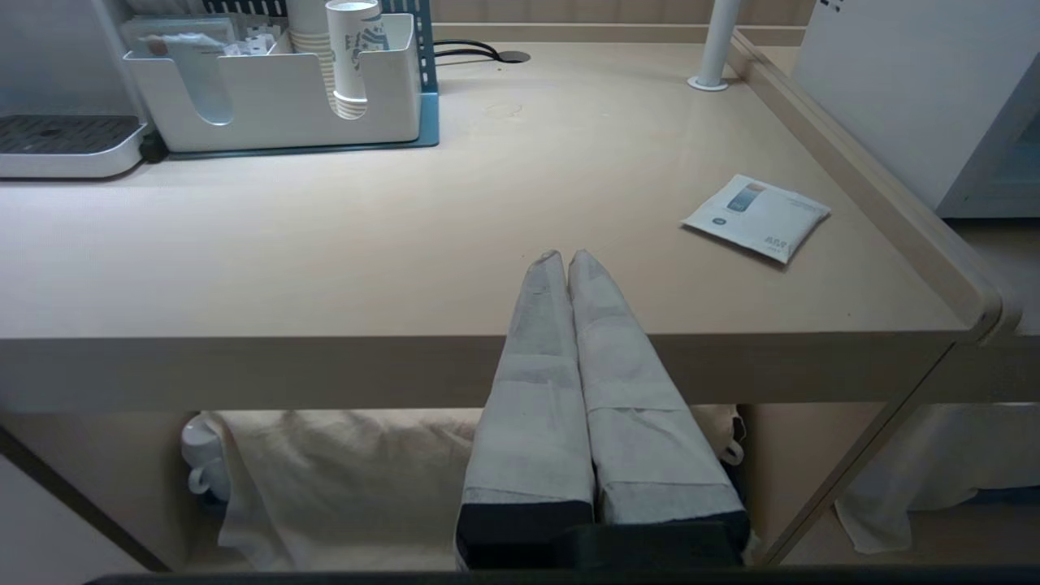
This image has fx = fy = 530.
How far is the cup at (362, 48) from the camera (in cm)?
53.9
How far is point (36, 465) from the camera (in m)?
0.51
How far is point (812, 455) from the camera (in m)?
0.60
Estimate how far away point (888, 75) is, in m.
0.53
